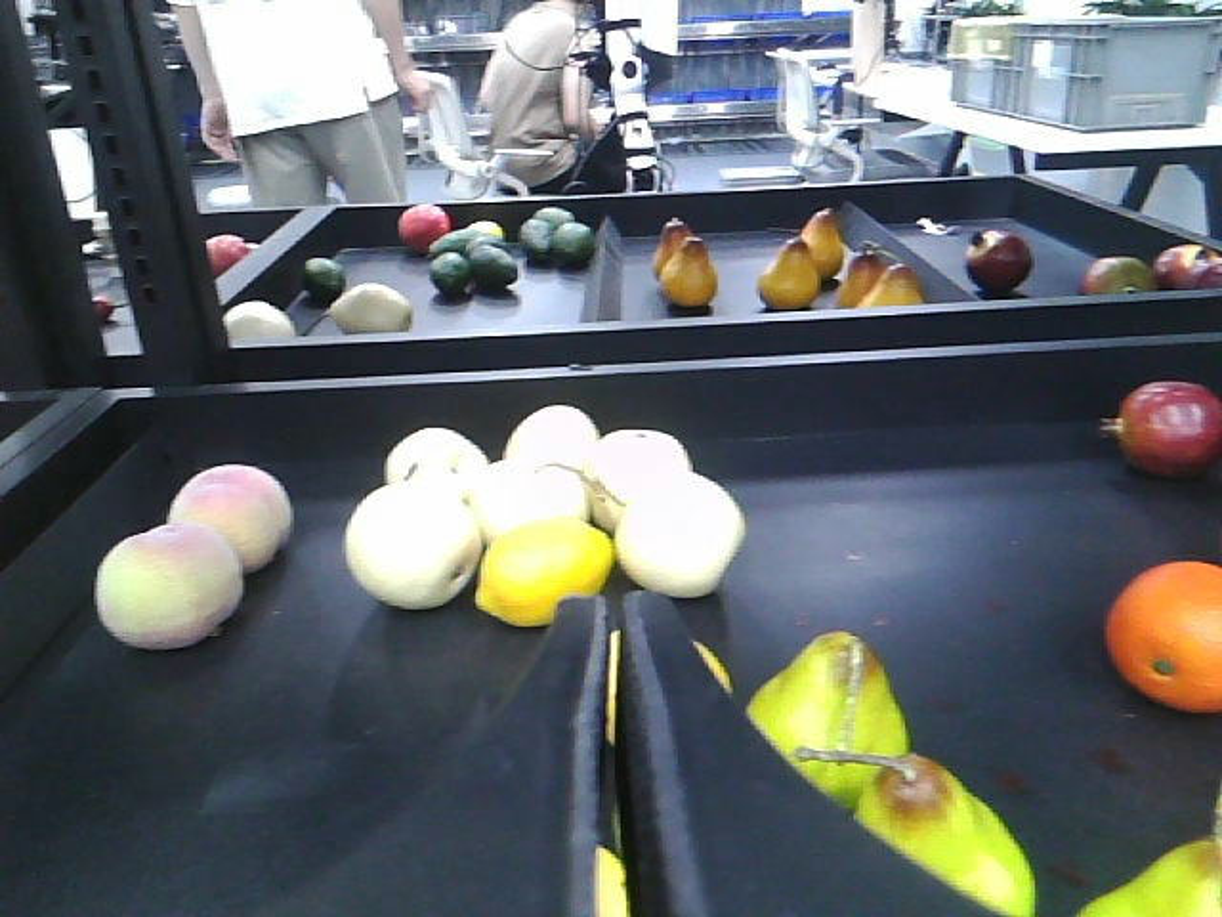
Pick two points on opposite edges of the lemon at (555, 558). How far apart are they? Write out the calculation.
True size ~ 9.0 cm
Opposite edges: (480, 607), (601, 530)
Apparent size = sqrt((601 - 480)**2 + (607 - 530)**2) = 143 px
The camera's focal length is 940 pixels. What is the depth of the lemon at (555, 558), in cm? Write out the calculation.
Distance = focal length * true size / apparent size = 940 * 9.0 / 143 = 59.2 cm
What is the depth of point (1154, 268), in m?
1.120
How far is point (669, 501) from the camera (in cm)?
60.7
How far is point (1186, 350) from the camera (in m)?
0.842
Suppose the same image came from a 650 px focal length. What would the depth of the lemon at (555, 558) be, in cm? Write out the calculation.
Distance = focal length * true size / apparent size = 650 * 9.0 / 143 = 40.9 cm
